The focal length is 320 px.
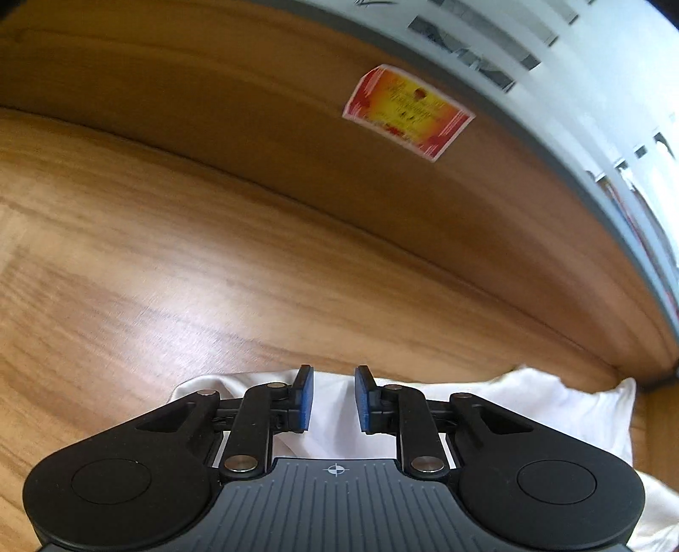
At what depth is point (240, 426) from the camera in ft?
0.243

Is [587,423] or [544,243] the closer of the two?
[544,243]

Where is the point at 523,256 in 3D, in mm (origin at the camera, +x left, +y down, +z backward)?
(-154, -33, -235)

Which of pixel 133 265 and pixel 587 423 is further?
pixel 587 423

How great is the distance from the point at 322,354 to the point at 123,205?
0.559 ft

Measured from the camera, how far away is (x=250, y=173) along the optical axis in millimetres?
222

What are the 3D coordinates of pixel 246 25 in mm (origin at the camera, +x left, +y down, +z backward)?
(49, -144, -121)

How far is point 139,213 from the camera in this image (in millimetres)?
182

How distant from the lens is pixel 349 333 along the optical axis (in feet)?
0.693

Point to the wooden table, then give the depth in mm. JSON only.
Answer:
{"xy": [169, 263], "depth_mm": 179}

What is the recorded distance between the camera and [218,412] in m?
0.085

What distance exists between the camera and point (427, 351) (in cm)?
23.2

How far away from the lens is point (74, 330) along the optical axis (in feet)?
0.451

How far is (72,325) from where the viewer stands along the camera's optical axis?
138 millimetres

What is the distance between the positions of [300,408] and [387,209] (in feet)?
0.566

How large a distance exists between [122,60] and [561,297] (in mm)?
422

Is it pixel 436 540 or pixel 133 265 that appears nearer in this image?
pixel 436 540

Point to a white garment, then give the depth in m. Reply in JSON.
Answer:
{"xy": [530, 407], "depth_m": 0.251}

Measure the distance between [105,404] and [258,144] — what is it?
0.617 feet
